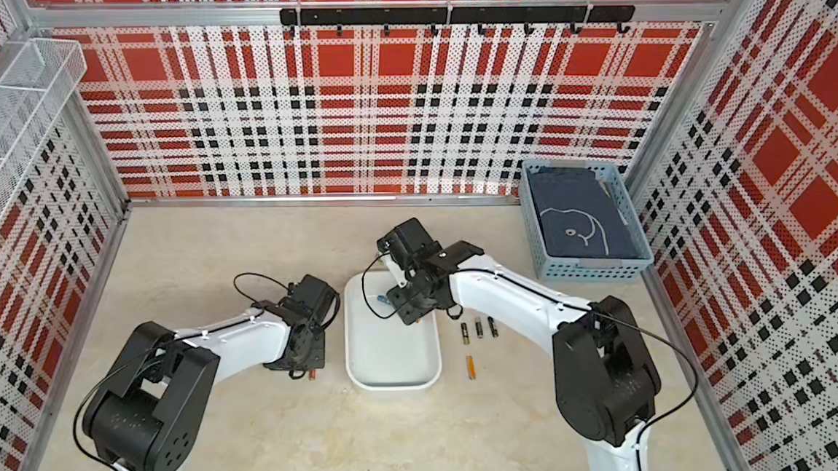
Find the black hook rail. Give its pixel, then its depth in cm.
(623, 14), 90.3 cm
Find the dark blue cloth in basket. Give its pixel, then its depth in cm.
(578, 216), 108.5 cm
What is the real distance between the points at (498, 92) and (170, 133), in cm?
68.9
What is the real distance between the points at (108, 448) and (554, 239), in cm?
86.5
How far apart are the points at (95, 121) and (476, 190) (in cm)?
85.8
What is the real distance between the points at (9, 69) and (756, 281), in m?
1.247
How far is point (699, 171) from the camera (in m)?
1.021
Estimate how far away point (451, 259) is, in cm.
71.2
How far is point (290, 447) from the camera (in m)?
0.876
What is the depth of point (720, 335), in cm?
96.7
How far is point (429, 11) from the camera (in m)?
0.890
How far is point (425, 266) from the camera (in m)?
0.723
